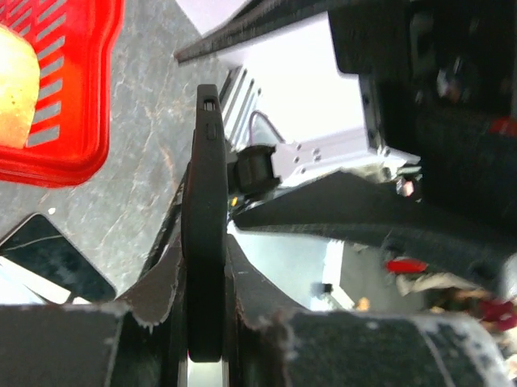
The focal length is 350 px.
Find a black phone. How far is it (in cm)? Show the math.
Location: (39, 257)
Edge pixels: (35, 291), (78, 250)
Apparent size = √((78 − 35)² + (291 − 250)²) = 59 px
Real size ≈ 6.4 cm
Depth = focal length × real size / apparent size = 350 × 6.4 / 59 = 38.0 cm
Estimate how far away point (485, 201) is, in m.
0.129
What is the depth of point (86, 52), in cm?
20.7
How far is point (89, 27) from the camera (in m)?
0.212
